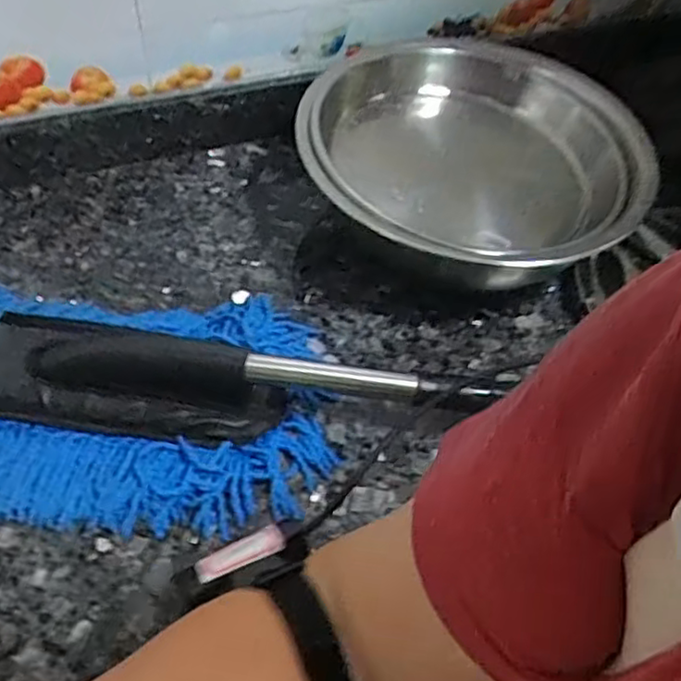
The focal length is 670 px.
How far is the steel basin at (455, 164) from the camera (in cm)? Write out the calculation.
Endpoints: (300, 100), (644, 216)
Real size ≈ 36.3 cm
Size in the image = √((644 − 300)² + (216 − 100)²) = 363 px
Depth = focal length × real size ÷ size in the image = 670 × 36.3 ÷ 363 = 67.0 cm
